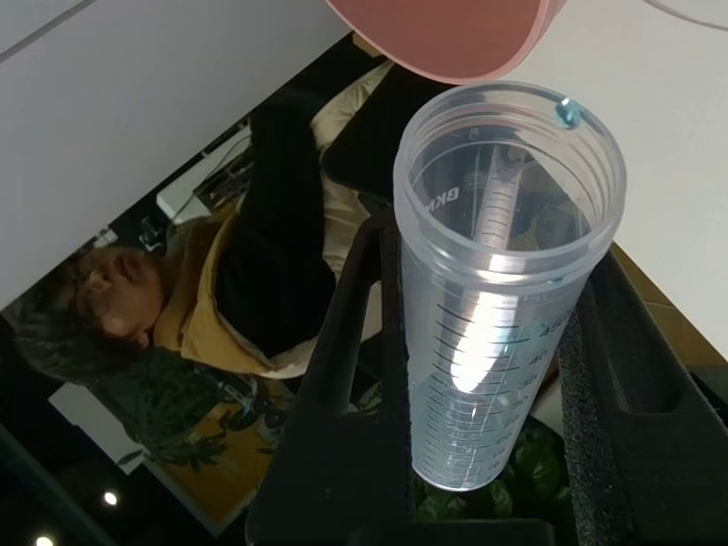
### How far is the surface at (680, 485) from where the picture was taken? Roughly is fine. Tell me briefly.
7 centimetres.

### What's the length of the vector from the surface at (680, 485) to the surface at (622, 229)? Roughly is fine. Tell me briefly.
Best guess: 31 centimetres.

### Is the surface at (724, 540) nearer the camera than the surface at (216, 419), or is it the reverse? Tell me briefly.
Looks like the surface at (724, 540).

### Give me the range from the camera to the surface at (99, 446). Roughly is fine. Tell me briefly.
About 325 centimetres from the camera.

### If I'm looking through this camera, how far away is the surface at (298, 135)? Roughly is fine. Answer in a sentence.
It's about 102 centimetres away.

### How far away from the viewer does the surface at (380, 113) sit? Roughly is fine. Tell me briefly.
86 centimetres, roughly.

